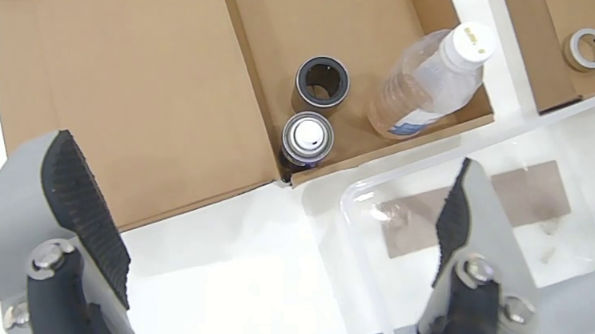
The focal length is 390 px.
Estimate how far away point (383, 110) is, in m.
0.36
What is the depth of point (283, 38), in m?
0.44
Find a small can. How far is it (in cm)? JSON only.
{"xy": [306, 136], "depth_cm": 32.0}
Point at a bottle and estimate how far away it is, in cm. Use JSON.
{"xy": [437, 74], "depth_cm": 27.7}
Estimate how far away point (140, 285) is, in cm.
39.9
